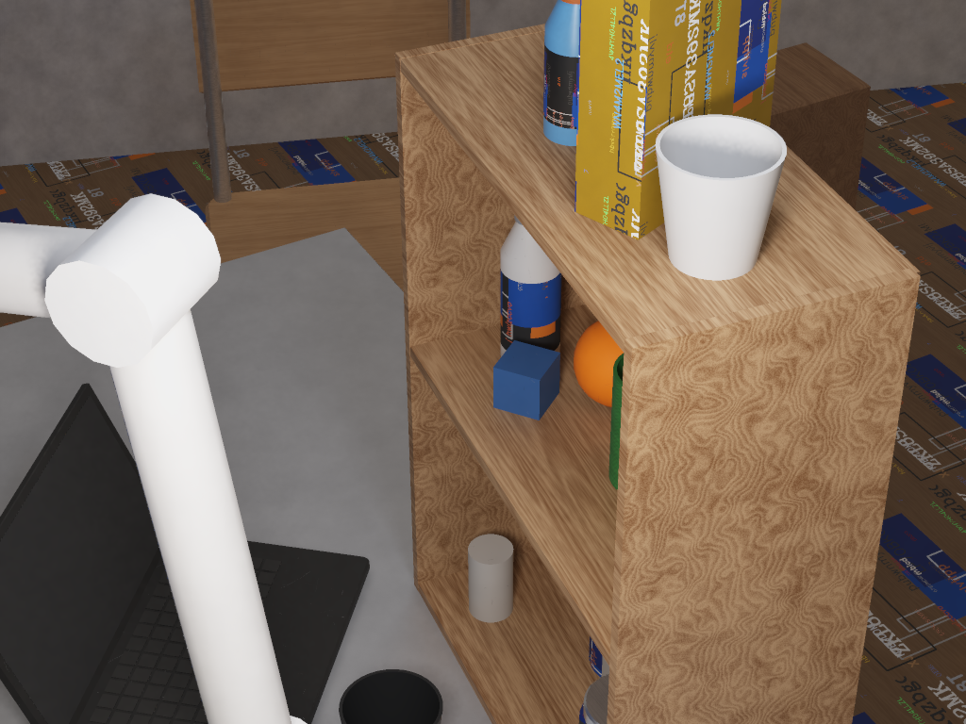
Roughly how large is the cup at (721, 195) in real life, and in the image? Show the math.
Physical size: about 11.4 cm
Edges: (721, 115), (721, 279)
Size in the image = 279 - 115 = 164 px
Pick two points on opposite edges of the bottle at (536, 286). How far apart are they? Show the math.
Physical size: about 5.2 cm
Edges: (500, 286), (560, 286)
Size in the image = 560 - 500 = 60 px
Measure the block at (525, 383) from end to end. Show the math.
Physical size: about 6.1 cm
Edges: (517, 414), (535, 346)
Size in the image = sqrt((535 - 517)^2 + (414 - 346)^2) = 70 px
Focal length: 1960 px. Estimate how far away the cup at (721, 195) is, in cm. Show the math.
Distance from the camera = focal length * physical size / size in the image = 1960 * 11.4 / 164 = 136.2 cm
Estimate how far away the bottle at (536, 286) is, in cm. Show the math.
Distance from the camera = focal length * physical size / size in the image = 1960 * 5.2 / 60 = 169.9 cm
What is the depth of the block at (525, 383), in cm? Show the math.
Distance from the camera = focal length * physical size / size in the image = 1960 * 6.1 / 70 = 170.8 cm
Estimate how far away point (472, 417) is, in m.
1.688
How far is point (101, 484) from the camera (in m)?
1.903
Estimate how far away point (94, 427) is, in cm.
191.1
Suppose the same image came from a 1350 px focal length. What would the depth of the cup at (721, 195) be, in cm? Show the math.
Distance from the camera = focal length * physical size / size in the image = 1350 * 11.4 / 164 = 93.8 cm
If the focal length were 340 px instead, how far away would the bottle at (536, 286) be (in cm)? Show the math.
Distance from the camera = focal length * physical size / size in the image = 340 * 5.2 / 60 = 29.5 cm
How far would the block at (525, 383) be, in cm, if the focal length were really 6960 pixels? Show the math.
Distance from the camera = focal length * physical size / size in the image = 6960 * 6.1 / 70 = 606.5 cm
